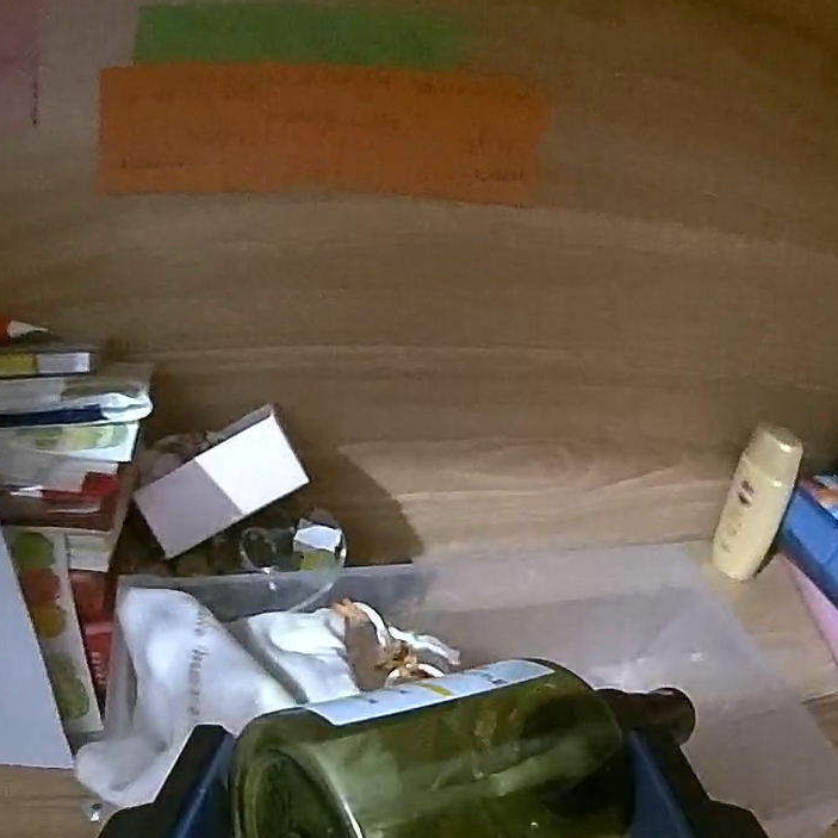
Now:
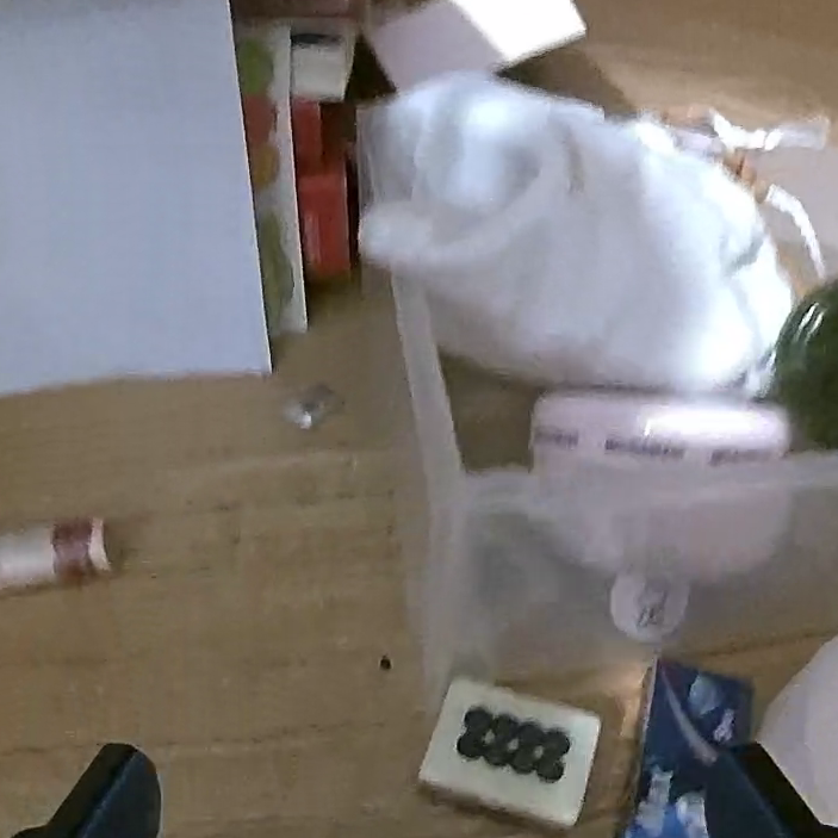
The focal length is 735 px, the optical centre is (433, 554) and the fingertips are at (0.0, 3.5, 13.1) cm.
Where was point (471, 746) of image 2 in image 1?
out of view
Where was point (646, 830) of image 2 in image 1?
out of view
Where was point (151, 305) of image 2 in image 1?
out of view
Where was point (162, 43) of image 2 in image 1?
out of view
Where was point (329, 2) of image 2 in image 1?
[83, 508]
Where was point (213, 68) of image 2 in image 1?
out of view
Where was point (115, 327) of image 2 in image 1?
out of view
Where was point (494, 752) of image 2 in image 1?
out of view
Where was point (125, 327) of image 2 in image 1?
out of view
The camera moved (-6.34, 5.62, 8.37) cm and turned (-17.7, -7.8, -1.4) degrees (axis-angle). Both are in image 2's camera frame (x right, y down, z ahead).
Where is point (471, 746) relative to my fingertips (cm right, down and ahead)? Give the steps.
In image 1: out of view, so can't triangulate
Depth by eye ≈ 14.5 cm
Right of the camera = (x - centre x) × depth / focal length = (471 - 433) × 14.5 / 735 = 0.7 cm
Down from the camera = (y - centre y) × depth / focal length = (746 - 554) × 14.5 / 735 = 3.8 cm
From the fingertips = (right, down, depth) - fingertips = (0.7, 3.8, 14.5) - (0.0, 3.5, 13.1) = (0.7, 0.3, 1.4) cm
Between the fingers? maybe
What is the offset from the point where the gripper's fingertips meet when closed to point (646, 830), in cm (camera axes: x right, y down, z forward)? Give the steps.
In image 1: out of view, so can't triangulate
Depth by eye ≈ 14.3 cm
Right of the camera ≈ 4.5 cm
Down from the camera ≈ 5.8 cm
From the fingertips = (right, down, depth) - fingertips = (4.5, 5.8, 14.3) - (0.0, 3.5, 13.1) = (4.5, 2.3, 1.2) cm
Between the fingers? no
